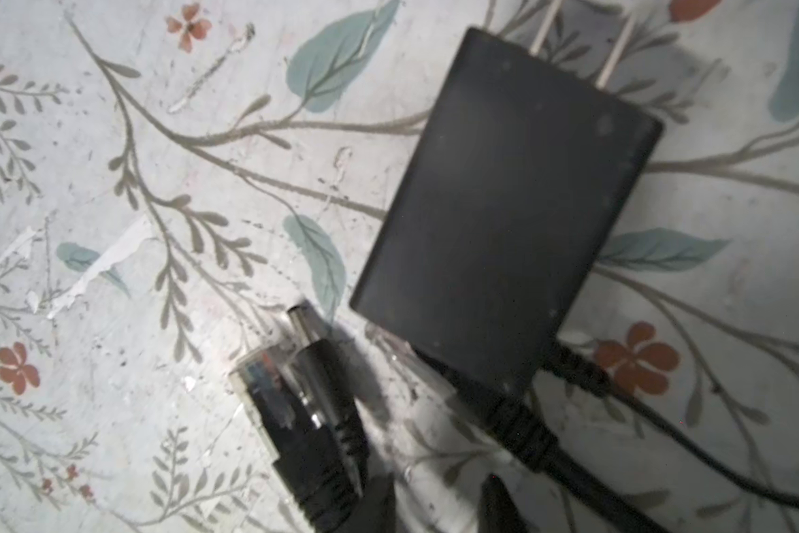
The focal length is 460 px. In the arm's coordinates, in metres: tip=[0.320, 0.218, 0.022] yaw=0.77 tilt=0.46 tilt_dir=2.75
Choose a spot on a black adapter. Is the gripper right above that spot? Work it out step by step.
Black adapter: pixel (535, 151)
Spot straight below the gripper: (442, 467)
Error right in the picture ≈ 0.020 m
Error up in the picture ≈ 0.065 m
Picture right, in the arm's axes = (cos(yaw), sin(yaw)) = (cos(0.77), sin(0.77)) = (0.718, 0.696)
Picture up, in the arm's axes = (-sin(yaw), cos(yaw)) = (-0.696, 0.718)
Move = error right × picture right + error up × picture up = 0.020 × (0.718, 0.696) + 0.065 × (-0.696, 0.718) = (-0.031, 0.061) m
New position = tip + move = (0.320, 0.218) + (-0.031, 0.061) = (0.289, 0.279) m
Distance to move = √((-0.031)² + 0.061²) = 0.068 m
Lined up (within 0.02 m)? 0.068 ≥ 0.02, so no
